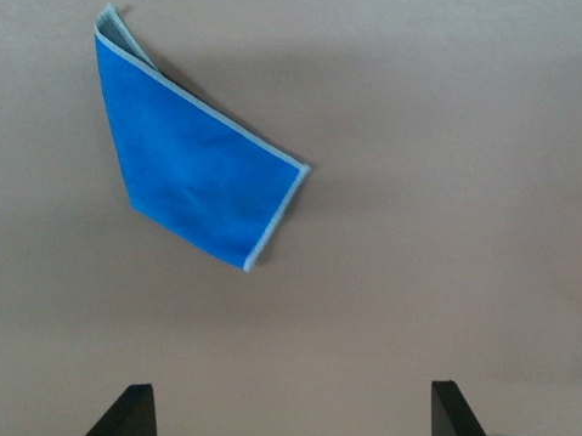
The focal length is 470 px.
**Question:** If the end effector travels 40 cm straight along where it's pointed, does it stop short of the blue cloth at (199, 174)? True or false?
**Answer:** False.

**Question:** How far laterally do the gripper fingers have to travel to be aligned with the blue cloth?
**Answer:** 10.3 cm left.

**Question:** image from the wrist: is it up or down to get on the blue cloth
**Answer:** Up.

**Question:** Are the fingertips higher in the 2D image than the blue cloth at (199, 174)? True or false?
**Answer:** False.

